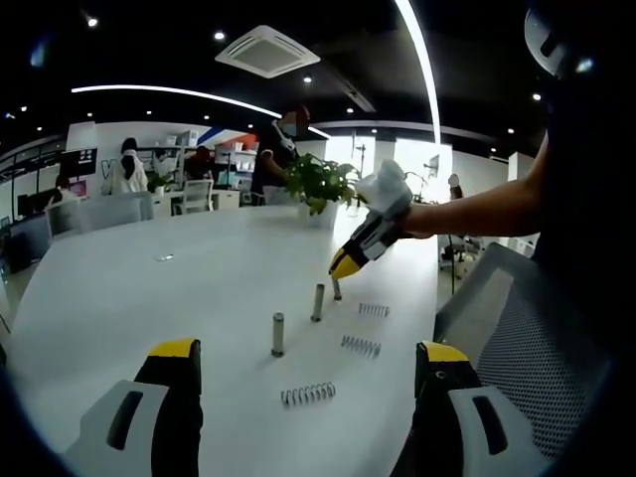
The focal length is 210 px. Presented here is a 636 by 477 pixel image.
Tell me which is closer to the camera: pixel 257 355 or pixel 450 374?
pixel 450 374

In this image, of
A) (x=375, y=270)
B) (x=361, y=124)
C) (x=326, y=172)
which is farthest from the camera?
(x=361, y=124)

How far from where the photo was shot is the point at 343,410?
15.9 centimetres

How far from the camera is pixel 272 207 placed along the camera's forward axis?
4.956ft

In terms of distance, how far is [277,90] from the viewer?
334.7cm

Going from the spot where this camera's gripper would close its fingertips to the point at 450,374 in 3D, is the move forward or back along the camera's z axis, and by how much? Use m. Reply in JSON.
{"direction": "back", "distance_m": 0.052}

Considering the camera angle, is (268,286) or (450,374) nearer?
(450,374)

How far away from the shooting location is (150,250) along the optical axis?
47.9cm

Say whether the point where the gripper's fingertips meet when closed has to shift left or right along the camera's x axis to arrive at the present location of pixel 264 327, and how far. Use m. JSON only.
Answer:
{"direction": "left", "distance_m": 0.073}

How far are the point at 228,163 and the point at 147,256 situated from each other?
3940mm

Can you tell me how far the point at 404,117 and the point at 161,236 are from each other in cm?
487.1

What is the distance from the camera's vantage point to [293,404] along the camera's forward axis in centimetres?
16.3

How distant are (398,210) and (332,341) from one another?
0.695ft

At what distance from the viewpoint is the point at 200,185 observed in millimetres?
2650

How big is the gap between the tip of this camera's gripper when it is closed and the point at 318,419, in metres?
0.107

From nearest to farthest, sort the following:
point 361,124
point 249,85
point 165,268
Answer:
point 165,268 < point 249,85 < point 361,124

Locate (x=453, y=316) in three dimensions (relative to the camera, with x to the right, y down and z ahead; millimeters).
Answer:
(238, 118, 288)

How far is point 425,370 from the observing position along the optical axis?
7.1 centimetres

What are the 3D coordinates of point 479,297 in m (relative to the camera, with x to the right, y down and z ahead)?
(0.258, 0.079, 0.247)

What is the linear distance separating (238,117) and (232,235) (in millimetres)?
5098

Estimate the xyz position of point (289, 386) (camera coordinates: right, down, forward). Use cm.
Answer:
(-2.5, 14.6, 18.6)

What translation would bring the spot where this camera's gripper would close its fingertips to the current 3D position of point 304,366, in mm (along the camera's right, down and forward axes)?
(-14, 79, 101)

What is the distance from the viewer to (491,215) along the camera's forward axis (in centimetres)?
23.0

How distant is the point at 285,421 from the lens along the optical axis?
0.467ft

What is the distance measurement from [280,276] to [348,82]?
3.905 meters

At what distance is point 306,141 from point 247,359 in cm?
620.0

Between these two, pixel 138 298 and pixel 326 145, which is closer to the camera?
pixel 138 298
